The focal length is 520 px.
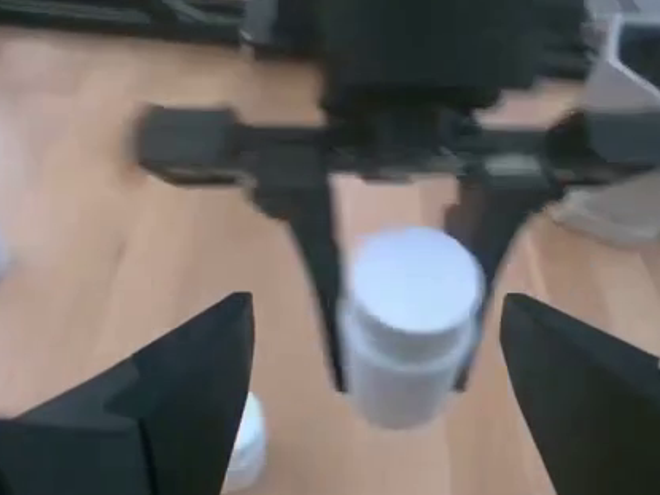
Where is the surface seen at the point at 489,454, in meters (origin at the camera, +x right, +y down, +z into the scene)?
(0.101, 0.131, 0.327)

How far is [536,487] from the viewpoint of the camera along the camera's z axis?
0.317 meters

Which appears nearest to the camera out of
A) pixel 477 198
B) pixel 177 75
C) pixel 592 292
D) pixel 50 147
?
pixel 477 198

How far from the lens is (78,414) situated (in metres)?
0.060

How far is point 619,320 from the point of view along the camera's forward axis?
0.399 metres

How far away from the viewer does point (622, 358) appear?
78 mm

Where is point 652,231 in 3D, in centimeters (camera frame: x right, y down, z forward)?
(27.0, -1.3, 43.0)

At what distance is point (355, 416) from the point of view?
1.091ft

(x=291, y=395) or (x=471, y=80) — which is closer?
(x=471, y=80)

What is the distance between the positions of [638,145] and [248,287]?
27.5cm

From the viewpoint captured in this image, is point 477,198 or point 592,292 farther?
point 592,292

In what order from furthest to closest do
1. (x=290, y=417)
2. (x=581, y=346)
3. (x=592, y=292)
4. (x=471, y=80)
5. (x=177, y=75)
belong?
(x=177, y=75), (x=592, y=292), (x=290, y=417), (x=471, y=80), (x=581, y=346)

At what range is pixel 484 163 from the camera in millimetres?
183

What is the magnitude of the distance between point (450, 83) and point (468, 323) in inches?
2.54

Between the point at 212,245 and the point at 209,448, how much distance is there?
1.081ft

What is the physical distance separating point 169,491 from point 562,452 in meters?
0.062

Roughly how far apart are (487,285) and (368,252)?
0.188 ft

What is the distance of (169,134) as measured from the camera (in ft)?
0.548

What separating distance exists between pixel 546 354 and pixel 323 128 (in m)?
0.117

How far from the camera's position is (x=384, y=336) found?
0.463 ft

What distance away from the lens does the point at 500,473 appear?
1.049 ft

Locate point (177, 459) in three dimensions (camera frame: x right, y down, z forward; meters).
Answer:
(-0.021, 0.029, 0.071)

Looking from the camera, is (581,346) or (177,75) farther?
(177,75)
